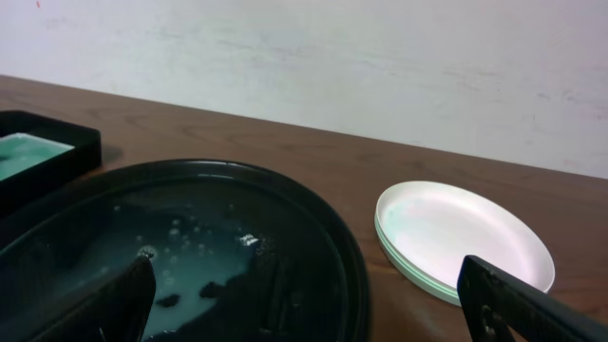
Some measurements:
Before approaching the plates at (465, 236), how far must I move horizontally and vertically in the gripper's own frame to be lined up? 19.6 cm right, 15.5 cm down
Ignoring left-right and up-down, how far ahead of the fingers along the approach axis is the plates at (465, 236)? 23.3 cm
